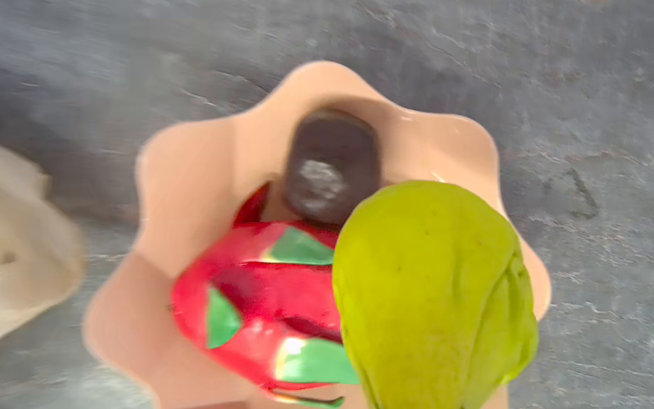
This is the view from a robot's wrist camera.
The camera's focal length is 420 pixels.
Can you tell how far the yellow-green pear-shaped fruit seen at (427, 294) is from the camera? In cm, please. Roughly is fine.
9
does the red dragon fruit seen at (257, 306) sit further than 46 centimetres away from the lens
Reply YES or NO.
NO
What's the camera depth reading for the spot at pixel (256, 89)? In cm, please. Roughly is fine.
31
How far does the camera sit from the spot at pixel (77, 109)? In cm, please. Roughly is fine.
32
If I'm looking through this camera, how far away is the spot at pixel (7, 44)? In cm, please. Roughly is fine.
32
